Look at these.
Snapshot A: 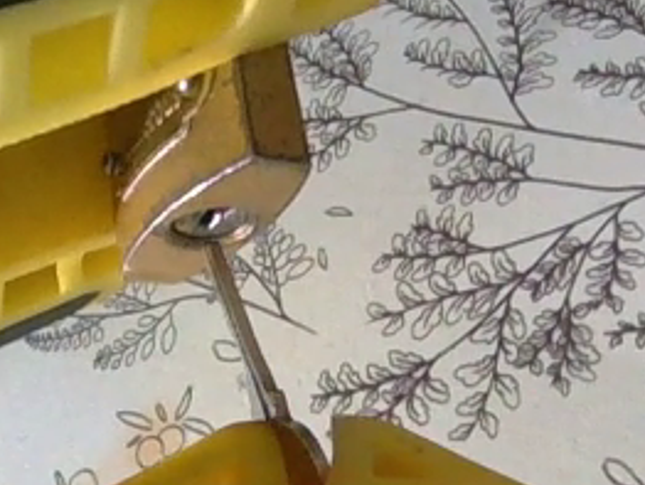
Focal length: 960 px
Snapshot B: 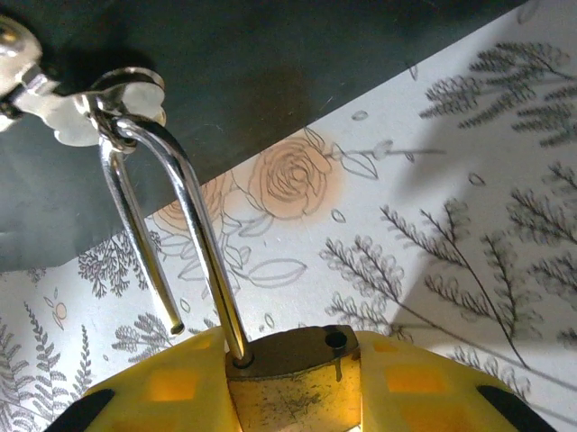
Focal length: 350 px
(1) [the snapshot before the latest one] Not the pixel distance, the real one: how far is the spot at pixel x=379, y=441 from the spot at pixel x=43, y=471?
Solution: Around 3.4 inches
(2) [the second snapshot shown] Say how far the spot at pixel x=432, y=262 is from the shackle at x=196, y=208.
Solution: Around 2.5 inches
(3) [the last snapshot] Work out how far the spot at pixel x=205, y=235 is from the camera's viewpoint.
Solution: Around 2.8 inches
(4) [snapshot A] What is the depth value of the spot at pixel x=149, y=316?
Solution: Around 6.4 inches
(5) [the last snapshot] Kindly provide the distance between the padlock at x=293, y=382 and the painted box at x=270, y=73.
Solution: Around 2.9 inches
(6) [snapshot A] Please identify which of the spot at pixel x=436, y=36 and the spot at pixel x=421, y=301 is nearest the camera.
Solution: The spot at pixel x=421, y=301
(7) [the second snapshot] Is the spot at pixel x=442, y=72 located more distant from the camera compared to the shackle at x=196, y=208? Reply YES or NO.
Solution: YES
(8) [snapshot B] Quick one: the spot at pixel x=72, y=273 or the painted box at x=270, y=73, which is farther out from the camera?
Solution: The spot at pixel x=72, y=273
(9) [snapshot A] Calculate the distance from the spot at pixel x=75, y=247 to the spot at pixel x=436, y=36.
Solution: Around 3.1 inches
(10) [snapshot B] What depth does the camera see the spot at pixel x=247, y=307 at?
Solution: Around 4.6 inches
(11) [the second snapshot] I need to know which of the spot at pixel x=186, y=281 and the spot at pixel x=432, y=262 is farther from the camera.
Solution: The spot at pixel x=186, y=281
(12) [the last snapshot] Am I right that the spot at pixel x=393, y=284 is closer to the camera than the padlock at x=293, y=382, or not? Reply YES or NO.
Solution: NO
